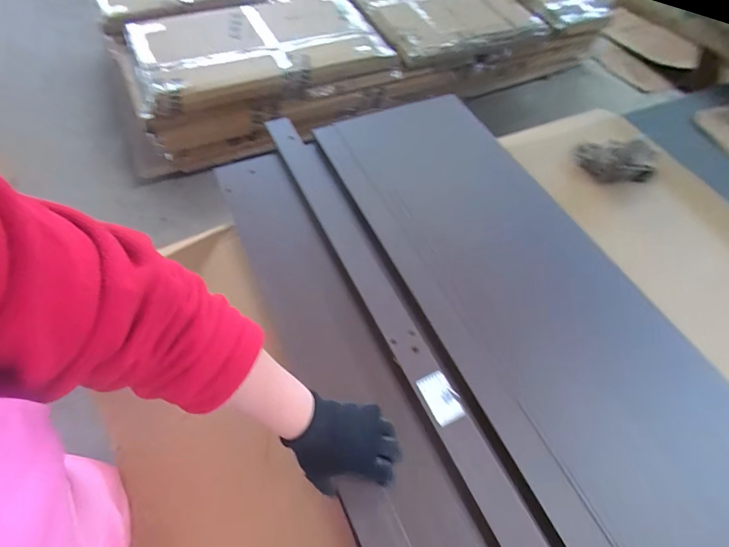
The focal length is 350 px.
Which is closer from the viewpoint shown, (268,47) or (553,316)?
(553,316)

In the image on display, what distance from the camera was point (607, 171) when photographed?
0.796 metres

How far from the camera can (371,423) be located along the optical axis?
42.2 cm

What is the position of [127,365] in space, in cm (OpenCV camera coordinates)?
(-17.4, 6.7, 25.8)

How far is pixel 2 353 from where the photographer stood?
0.180 metres

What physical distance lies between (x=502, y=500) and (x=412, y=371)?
0.190 m

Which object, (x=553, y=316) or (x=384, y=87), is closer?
(x=553, y=316)

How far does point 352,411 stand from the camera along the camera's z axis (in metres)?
0.426

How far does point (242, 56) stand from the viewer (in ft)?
5.071

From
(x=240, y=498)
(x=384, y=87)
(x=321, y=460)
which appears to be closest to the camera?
(x=321, y=460)

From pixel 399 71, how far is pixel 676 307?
5.240ft

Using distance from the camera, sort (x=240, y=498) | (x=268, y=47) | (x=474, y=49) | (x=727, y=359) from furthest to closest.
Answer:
1. (x=474, y=49)
2. (x=268, y=47)
3. (x=727, y=359)
4. (x=240, y=498)

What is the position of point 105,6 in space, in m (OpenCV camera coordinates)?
(-1.134, -1.170, 1.540)

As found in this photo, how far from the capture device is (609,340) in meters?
0.710

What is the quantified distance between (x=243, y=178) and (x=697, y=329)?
1.082 meters

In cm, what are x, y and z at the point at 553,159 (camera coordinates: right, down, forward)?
(48.5, -29.1, 90.2)

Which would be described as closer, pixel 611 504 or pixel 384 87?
pixel 611 504

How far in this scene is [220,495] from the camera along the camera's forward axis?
0.583 m

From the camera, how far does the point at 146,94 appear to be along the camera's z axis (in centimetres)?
127.3

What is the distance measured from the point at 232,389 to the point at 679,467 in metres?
0.786

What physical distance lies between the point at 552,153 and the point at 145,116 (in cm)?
137.4

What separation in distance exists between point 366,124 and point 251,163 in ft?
0.987

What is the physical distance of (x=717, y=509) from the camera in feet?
1.892
